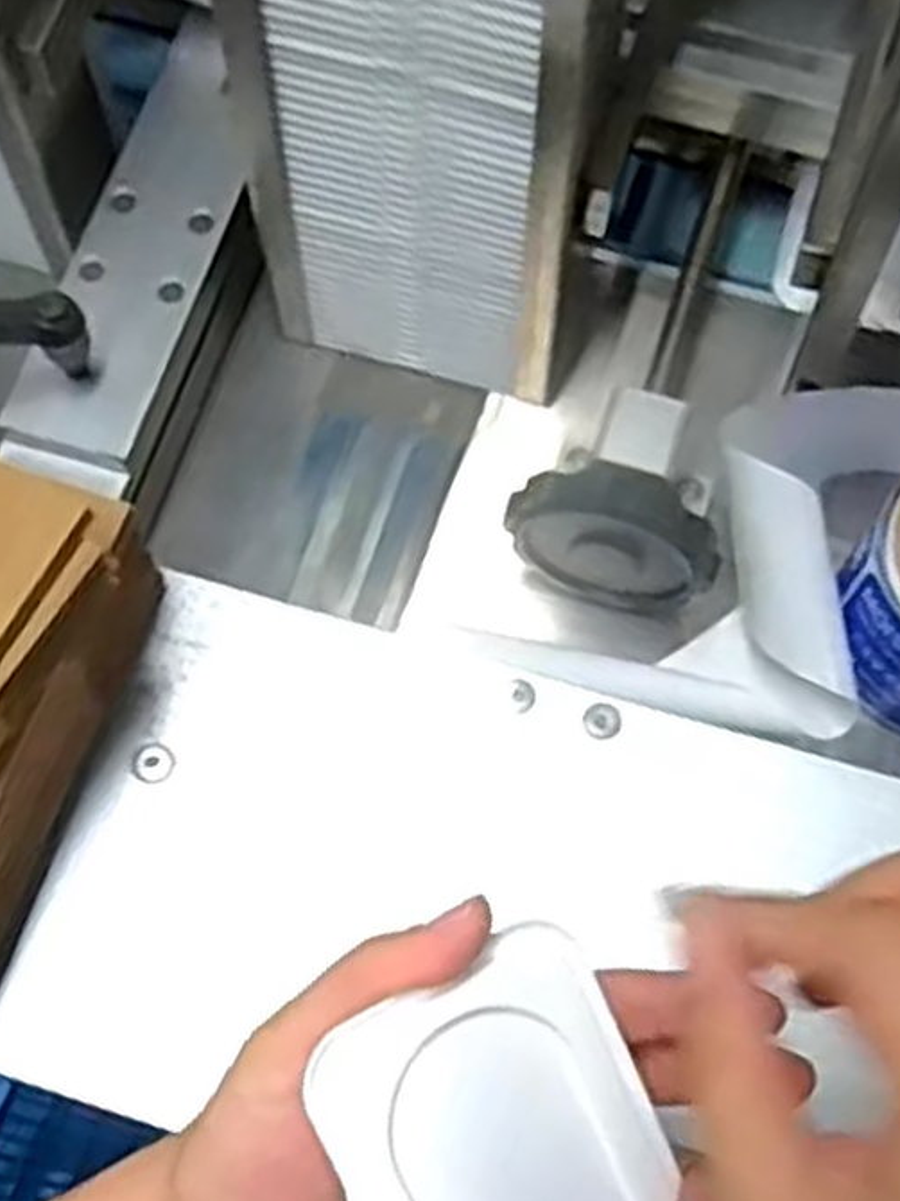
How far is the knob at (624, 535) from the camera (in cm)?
50.6
